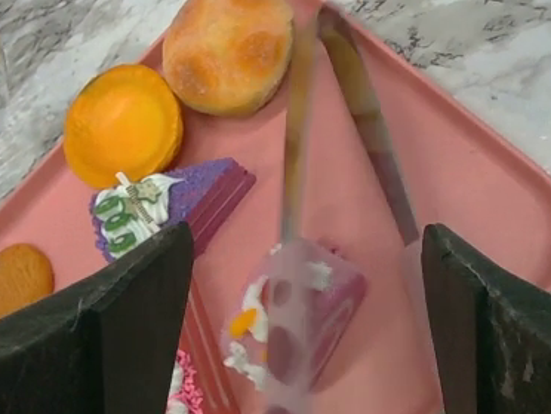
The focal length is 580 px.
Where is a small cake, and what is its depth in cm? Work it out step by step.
Location: (227, 45)
Endpoints: (163, 47), (291, 47)
Apparent span = 291 − 163 = 128 px
True span ≈ 6.1 cm
Distance from the camera = focal length × true span / apparent span = 580 × 6.1 / 128 = 27.6 cm
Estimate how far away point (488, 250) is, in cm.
24.2
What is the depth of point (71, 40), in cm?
33.6
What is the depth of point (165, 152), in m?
0.267
